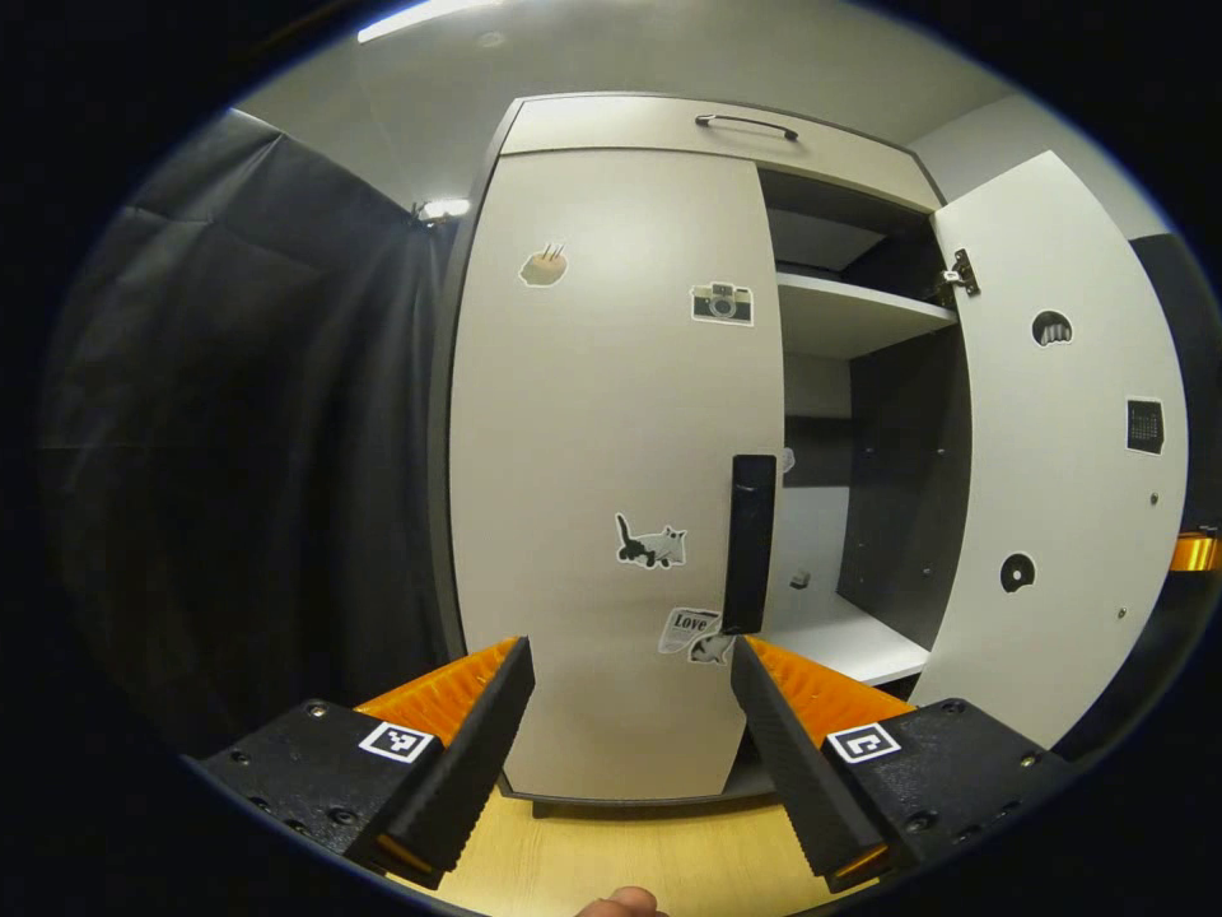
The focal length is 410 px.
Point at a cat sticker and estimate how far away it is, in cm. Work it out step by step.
Position in the image: (654, 549)
Endpoints: (619, 538), (683, 553)
Span in the image = √((683 − 619)² + (553 − 538)²) = 66 px
Physical span ≈ 4.9 cm
Depth = focal length × physical span ÷ span in the image = 410 × 4.9 ÷ 66 = 30.4 cm
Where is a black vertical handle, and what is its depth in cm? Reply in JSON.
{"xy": [751, 466], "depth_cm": 25.5}
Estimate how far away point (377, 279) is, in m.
0.715
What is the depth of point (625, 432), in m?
0.287
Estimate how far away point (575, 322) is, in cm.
28.3
